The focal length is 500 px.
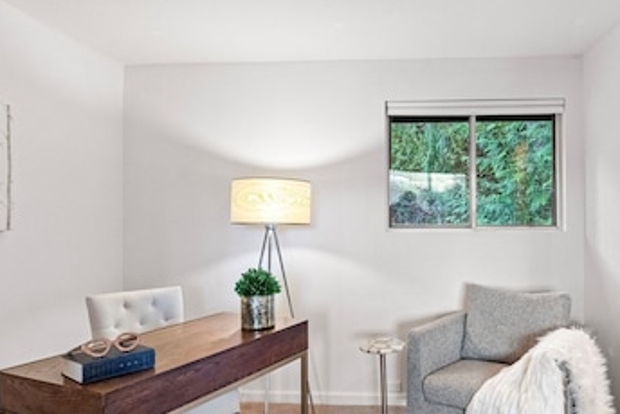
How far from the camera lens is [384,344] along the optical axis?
2.98 meters

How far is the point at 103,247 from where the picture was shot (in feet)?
11.9

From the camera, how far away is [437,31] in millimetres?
2931

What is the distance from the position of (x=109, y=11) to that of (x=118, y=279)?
1874mm

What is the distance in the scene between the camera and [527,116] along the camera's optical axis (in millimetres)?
3469

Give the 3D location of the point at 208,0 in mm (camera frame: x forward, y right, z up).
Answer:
(2624, -494, 1038)

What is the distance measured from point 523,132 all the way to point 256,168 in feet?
6.41

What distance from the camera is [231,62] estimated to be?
3716 mm

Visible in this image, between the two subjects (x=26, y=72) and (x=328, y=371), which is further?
(x=328, y=371)

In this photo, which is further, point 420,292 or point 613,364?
point 420,292

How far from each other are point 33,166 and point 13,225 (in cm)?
36

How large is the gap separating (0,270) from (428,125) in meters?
2.75

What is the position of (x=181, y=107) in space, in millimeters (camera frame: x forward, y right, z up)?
(3822, -914, 729)

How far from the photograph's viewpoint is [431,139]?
3.63 m

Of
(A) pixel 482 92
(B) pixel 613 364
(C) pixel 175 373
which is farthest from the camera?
(A) pixel 482 92

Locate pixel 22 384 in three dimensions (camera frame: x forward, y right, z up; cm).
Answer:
(173, -91, -57)

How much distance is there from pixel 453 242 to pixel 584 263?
904 millimetres

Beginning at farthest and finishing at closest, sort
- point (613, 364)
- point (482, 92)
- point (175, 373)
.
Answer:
point (482, 92) → point (613, 364) → point (175, 373)

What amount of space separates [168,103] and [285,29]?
126cm

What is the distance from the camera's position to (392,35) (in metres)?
3.02

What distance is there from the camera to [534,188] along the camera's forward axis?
3482 millimetres

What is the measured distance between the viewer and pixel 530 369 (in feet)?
7.93

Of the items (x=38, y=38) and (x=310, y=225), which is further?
(x=310, y=225)
